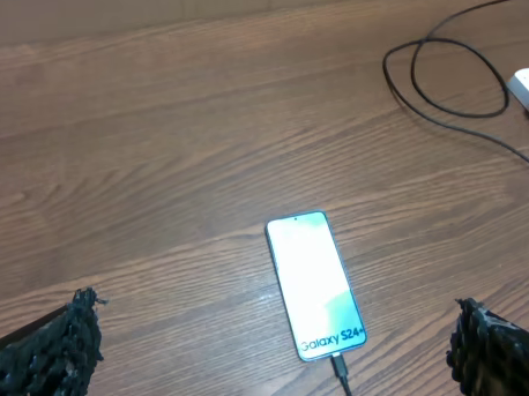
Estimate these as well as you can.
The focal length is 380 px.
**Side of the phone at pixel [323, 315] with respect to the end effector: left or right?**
right

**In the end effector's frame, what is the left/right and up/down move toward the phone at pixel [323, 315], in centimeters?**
You'd move 4.6cm right and 22.5cm down.

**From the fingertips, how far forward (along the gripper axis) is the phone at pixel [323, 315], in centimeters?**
It's 22.9cm.

